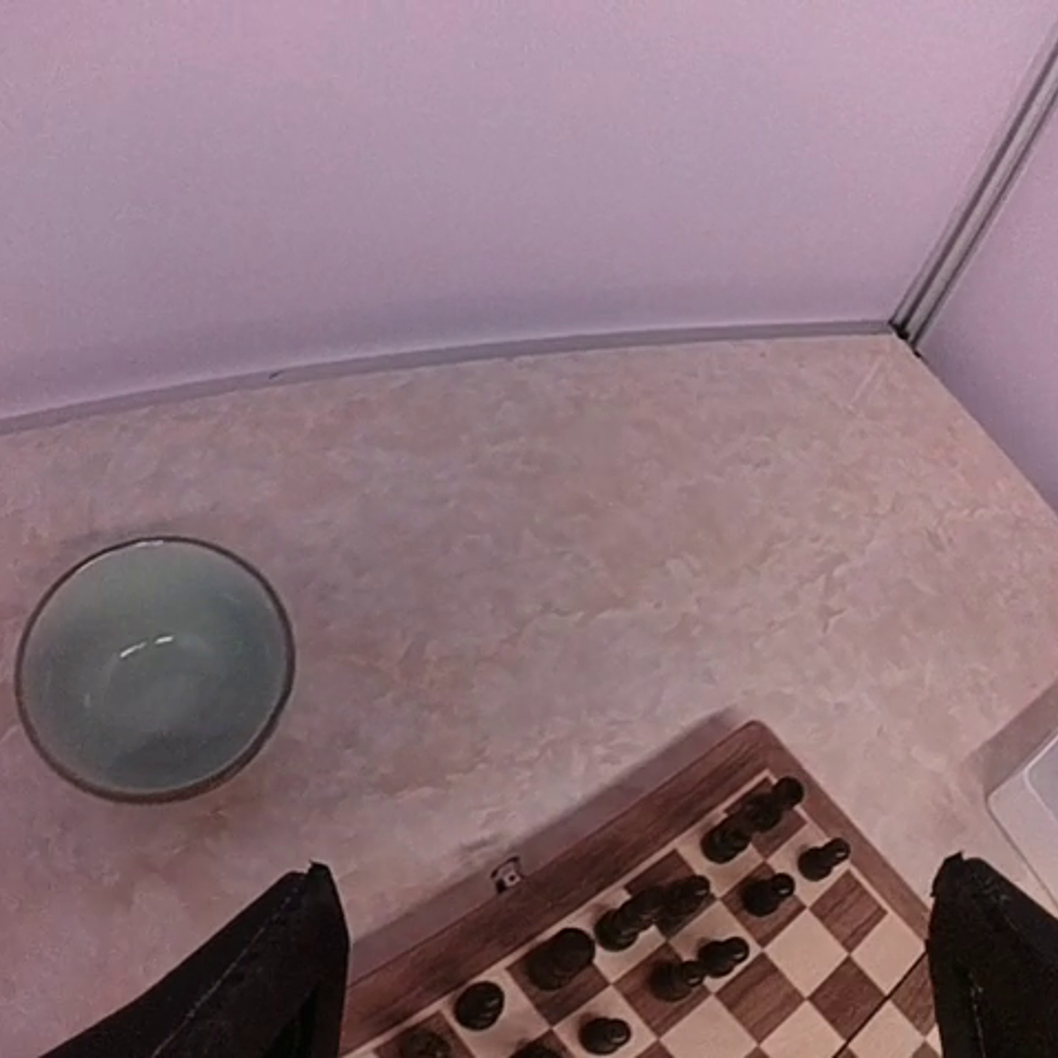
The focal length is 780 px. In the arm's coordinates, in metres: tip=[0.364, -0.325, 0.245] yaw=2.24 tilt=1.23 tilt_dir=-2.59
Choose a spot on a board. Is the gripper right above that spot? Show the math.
Board: at (834, 981)
Spot straight below the gripper: (463, 1048)
Offset right in the image: about 0.154 m
Offset up in the image: about 0.027 m
Image right, in the arm's axes = (cos(yaw), sin(yaw)) = (cos(2.24), sin(2.24)) = (-0.620, 0.784)
Image up, in the arm's axes = (-sin(yaw), cos(yaw)) = (-0.784, -0.620)
Move = offset right * image right + offset up * image up = 0.154 * (-0.620, 0.784) + 0.027 * (-0.784, -0.620) = (-0.117, 0.104) m
Goal = tip + move = (0.364, -0.325) + (-0.117, 0.104) = (0.247, -0.221) m
Length of the move = sqrt((-0.117)^2 + 0.104^2) = 0.157 m
Lined up (within 0.02 m)? 0.157 >= 0.02, so no
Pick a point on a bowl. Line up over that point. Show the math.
Bowl: at (153, 666)
Spot straight below the gripper: (463, 1048)
Offset right in the image: about -0.155 m
Offset up in the image: about 0.134 m
Image right, in the arm's axes = (cos(yaw), sin(yaw)) = (cos(2.24), sin(2.24)) = (-0.620, 0.784)
Image up, in the arm's axes = (-sin(yaw), cos(yaw)) = (-0.784, -0.620)
Move = offset right * image right + offset up * image up = -0.155 * (-0.620, 0.784) + 0.134 * (-0.784, -0.620) = (-0.009, -0.205) m
Goal = tip + move = (0.364, -0.325) + (-0.009, -0.205) = (0.355, -0.530) m
Length of the move = sqrt((-0.009)^2 + (-0.205)^2) = 0.205 m
Already lined up (within 0.02 m)? 0.205 >= 0.02, so no
